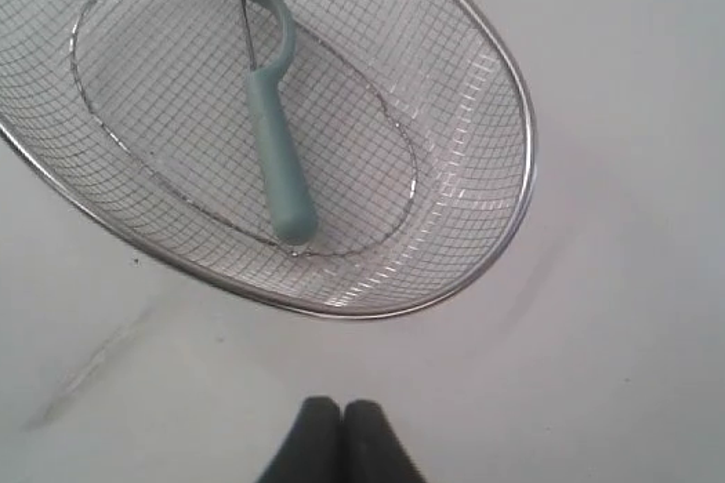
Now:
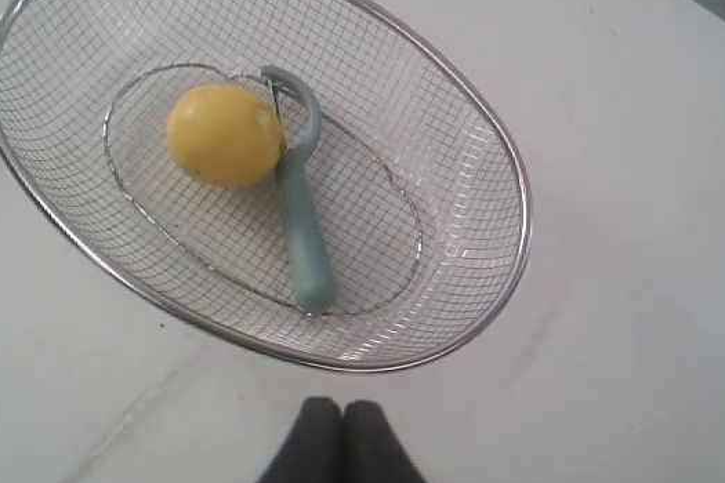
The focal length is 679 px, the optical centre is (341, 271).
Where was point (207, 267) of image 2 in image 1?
[185, 200]
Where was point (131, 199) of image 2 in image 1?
[101, 123]
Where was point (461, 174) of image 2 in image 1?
[462, 107]
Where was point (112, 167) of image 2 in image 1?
[80, 87]
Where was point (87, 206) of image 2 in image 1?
[52, 129]
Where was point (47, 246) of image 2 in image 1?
[9, 172]
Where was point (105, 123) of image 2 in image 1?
[72, 37]
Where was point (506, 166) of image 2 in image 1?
[511, 99]
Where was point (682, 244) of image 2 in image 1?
[689, 190]
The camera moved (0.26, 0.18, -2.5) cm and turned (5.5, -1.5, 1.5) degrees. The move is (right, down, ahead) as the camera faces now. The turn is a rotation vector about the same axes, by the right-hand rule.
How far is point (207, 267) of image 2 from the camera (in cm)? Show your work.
Same point in image 1: (185, 200)
Lens distortion: small
Without the rotation = (185, 200) rotated by (-5.5, 1.5, -1.5) degrees = (203, 269)
Shift in x = 203 − 207 = -4 px, too small to triangulate
Estimated depth ≈ 39.2 cm
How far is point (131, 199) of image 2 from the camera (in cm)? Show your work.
Same point in image 1: (101, 123)
Lens distortion: small
Without the rotation = (101, 123) rotated by (-5.5, 1.5, -1.5) degrees = (122, 197)
Shift in x = 122 − 131 = -9 px, too small to triangulate
Estimated depth ≈ 40.3 cm
